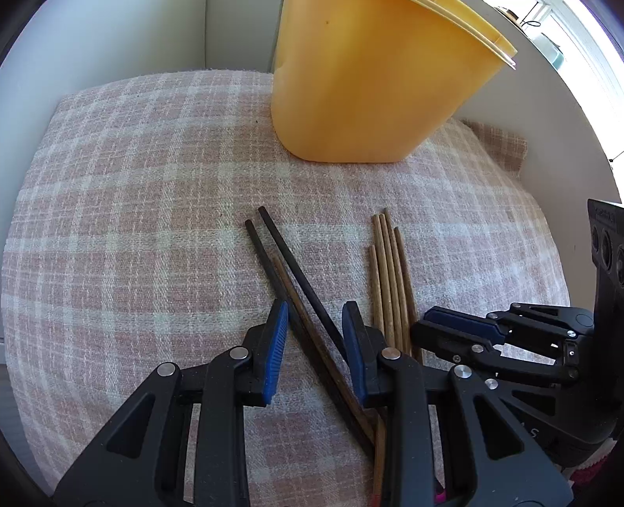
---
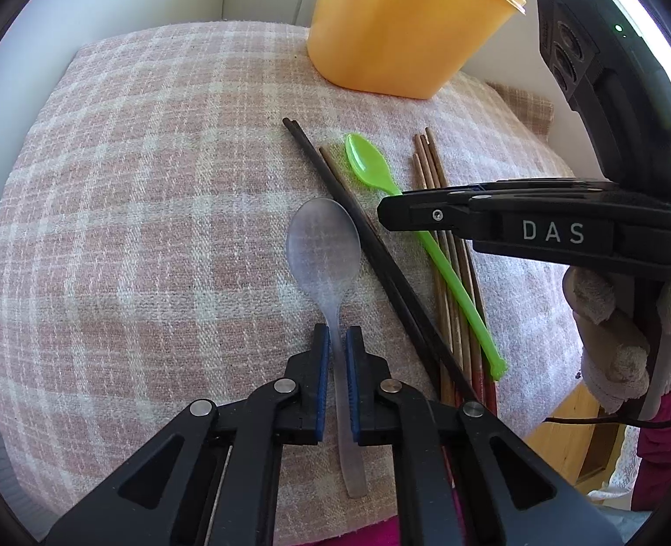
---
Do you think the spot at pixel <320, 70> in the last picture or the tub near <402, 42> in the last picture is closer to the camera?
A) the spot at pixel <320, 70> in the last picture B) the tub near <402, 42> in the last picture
B) the tub near <402, 42> in the last picture
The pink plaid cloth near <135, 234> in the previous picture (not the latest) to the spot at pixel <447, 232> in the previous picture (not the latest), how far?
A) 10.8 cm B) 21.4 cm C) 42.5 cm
B) 21.4 cm
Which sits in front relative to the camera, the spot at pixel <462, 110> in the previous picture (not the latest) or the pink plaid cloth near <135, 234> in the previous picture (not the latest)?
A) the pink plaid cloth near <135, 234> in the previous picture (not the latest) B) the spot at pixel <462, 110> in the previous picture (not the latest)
A) the pink plaid cloth near <135, 234> in the previous picture (not the latest)
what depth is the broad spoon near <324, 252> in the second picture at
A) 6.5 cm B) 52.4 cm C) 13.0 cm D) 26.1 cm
C) 13.0 cm
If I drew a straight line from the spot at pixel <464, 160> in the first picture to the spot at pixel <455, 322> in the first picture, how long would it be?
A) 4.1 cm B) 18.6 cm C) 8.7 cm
B) 18.6 cm
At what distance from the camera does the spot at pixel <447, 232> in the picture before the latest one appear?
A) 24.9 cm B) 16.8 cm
B) 16.8 cm
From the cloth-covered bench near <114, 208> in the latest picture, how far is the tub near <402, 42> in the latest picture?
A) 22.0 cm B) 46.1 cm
A) 22.0 cm
